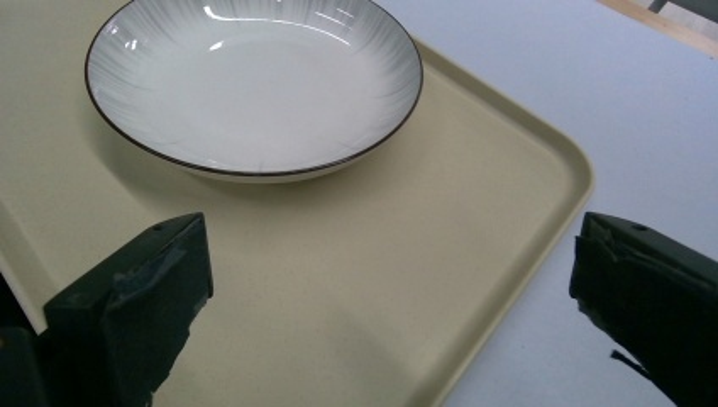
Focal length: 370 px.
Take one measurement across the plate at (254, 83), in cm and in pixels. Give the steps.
Physical size ≈ 17.1 cm
Edges: (88, 90), (420, 90)
Size in the image = 420 - 88 = 332 px
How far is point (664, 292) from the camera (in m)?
0.065
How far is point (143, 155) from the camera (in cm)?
20.2
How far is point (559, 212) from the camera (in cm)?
21.2
